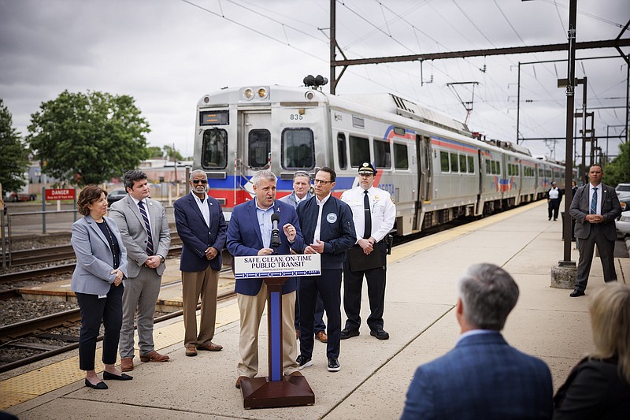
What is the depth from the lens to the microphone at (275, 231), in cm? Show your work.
Edges: (275, 212), (275, 250)
Real span across the view ≈ 29.1 cm
Span in pixels = 250 - 212 = 38 px
Focal length ≈ 640 px
Distance = focal length × real span / span in pixels = 640 × 29.1 / 38 = 490.1 cm
